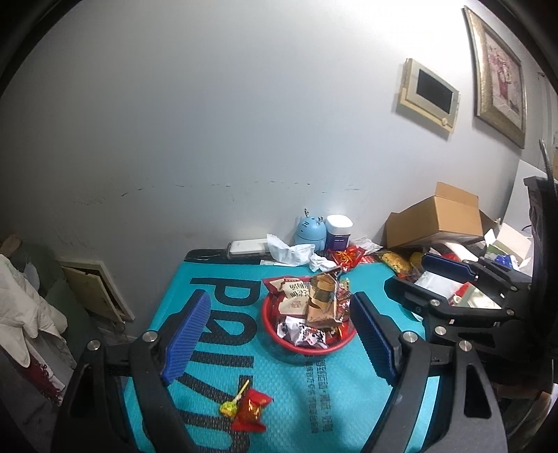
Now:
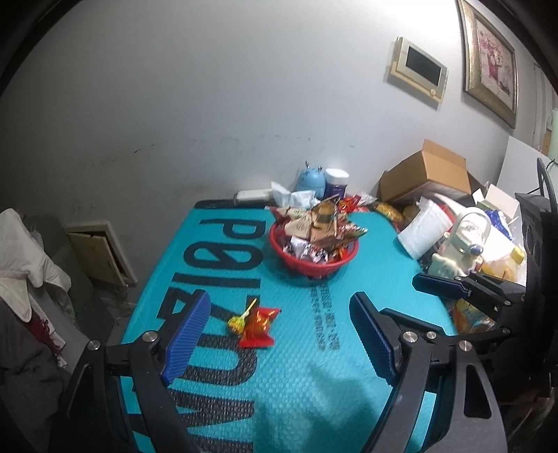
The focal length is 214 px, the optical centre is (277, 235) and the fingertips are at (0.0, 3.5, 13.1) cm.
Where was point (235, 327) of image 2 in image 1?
[227, 414]
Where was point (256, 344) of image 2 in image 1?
[248, 428]
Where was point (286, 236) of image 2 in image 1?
[281, 315]
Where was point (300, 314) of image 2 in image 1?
[293, 398]
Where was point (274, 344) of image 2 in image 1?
[266, 430]
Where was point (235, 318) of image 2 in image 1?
[226, 404]
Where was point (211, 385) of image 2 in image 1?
out of view
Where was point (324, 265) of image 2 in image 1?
[321, 349]
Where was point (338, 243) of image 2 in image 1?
[337, 324]
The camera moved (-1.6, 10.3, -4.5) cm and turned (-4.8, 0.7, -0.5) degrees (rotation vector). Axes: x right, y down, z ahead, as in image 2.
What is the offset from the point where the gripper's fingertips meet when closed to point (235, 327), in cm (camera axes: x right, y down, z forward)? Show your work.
Match in image 1: (227, 414)
Lens distortion: too large to triangulate
Depth by eye ≈ 28.7 cm
Right of the camera ≈ -6.2 cm
Down from the camera ≈ 13.4 cm
From the fingertips = (right, down, depth) - fingertips = (-6.2, 13.4, 28.7) - (0.0, 3.5, 13.1) = (-6.2, 9.9, 15.6) cm
Between the fingers? no
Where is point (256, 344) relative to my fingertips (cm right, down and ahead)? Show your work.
Match in image 1: (248, 428)
Lens distortion: too large to triangulate
Depth by eye ≈ 27.8 cm
Right of the camera ≈ -3.0 cm
Down from the camera ≈ 15.6 cm
From the fingertips = (right, down, depth) - fingertips = (-3.0, 15.6, 27.8) - (0.0, 3.5, 13.1) = (-3.0, 12.1, 14.7) cm
Between the fingers? no
